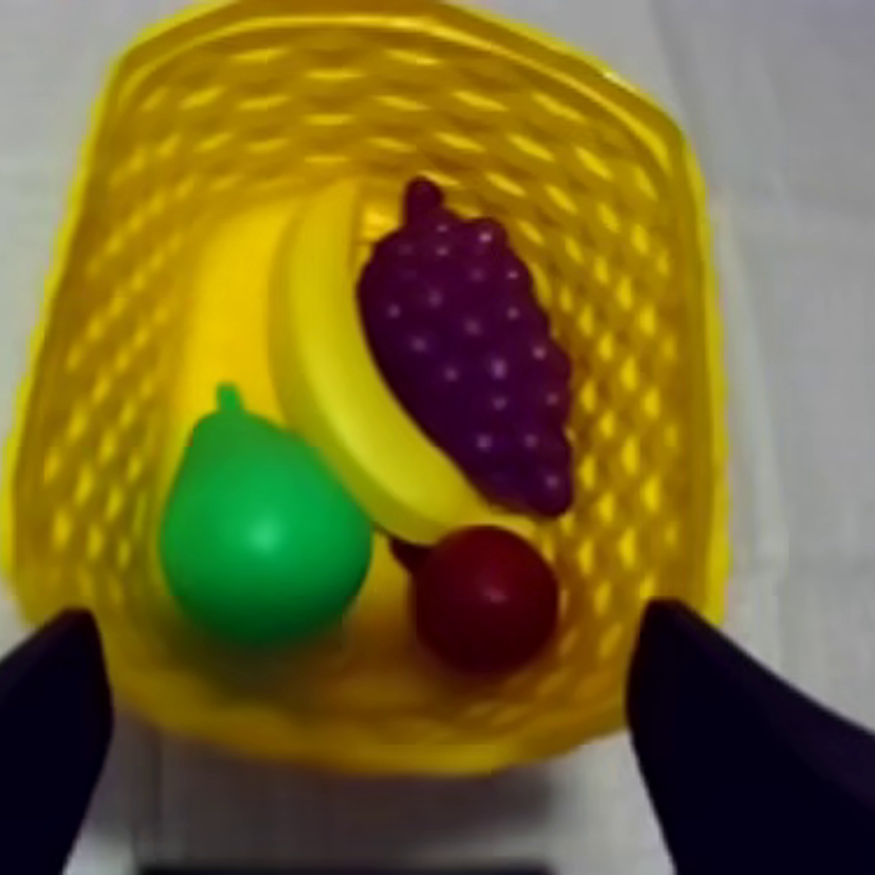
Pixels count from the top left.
Which way does the banana slide in the picture if it's pulled toward the small red fruit seen at x=487, y=594, right or left?
A) right
B) left
A)
If the photo were cut vertically halfway between the small red fruit seen at x=487, y=594 and the banana, would the small red fruit seen at x=487, y=594 be on the left or right piece?
A) right
B) left
A)
On which side should I place a label so it sits over the yellow basket seen at x=98, y=350, left or right?
A) left
B) right
A)
Which side of the photo is the yellow basket seen at x=98, y=350 on, left or right?
A) right
B) left
B)
